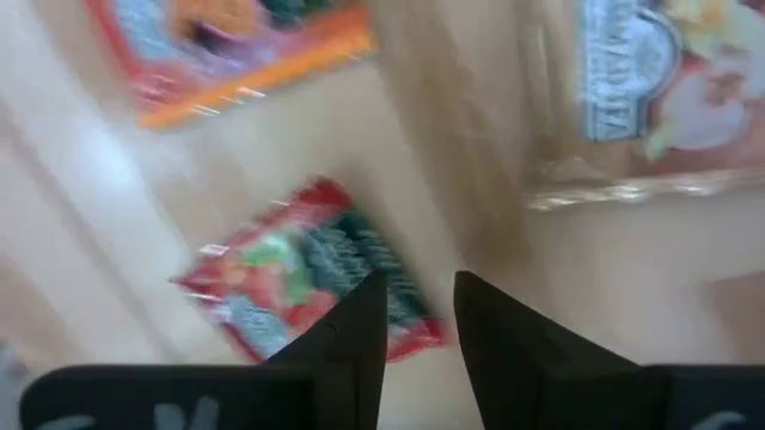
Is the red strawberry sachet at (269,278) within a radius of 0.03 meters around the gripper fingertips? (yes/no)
No
